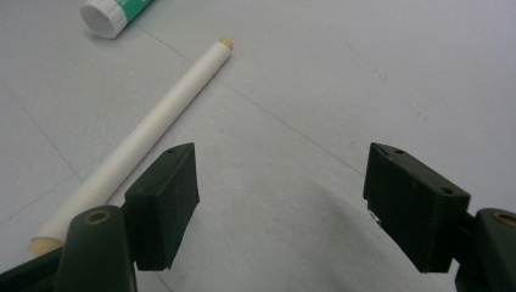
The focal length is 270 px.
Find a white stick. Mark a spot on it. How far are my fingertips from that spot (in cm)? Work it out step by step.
Where the fingertips would meet: pixel (278, 161), depth ≈ 11.2 cm
White stick: pixel (146, 122), depth ≈ 13.3 cm
Ahead = object depth − fingertip depth = 13.3 − 11.2 = 2.1 cm
Right of the fingertips ≈ -6.4 cm
Down from the fingertips ≈ -1.8 cm
Straight-line distance = √(ahead² + right² + down²) = √(2.1² + (-6.4)² + (-1.8)²) = 7.0 cm
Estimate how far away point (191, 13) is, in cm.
20.8
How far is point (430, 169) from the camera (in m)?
0.07
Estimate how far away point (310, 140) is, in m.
0.14
